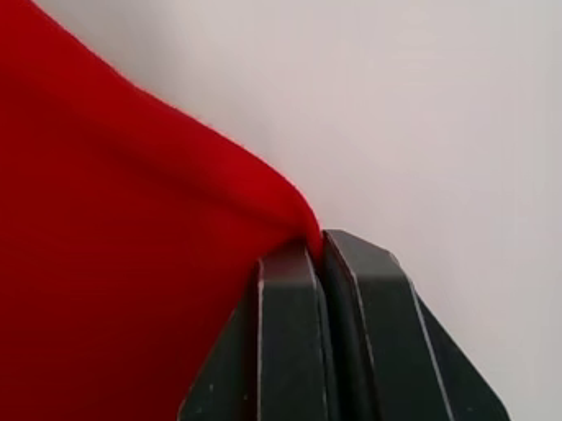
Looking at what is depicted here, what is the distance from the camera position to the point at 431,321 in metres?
0.071

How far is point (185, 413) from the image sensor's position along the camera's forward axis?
0.063 meters

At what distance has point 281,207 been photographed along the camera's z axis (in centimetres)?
9.3

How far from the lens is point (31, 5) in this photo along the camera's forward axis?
0.101 meters

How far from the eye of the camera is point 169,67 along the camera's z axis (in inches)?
4.34

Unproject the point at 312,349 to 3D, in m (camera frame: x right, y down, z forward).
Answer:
(0.003, 0.014, 0.066)

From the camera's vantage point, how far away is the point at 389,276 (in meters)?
0.073

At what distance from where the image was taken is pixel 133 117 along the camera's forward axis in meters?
0.096

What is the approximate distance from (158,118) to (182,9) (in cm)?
2.8

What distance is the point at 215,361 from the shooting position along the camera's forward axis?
68 mm

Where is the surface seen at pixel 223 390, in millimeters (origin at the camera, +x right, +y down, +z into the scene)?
(-6, 18, 64)

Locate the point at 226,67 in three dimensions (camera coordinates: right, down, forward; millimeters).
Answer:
(-10, -25, 113)

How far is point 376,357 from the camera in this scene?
63 mm
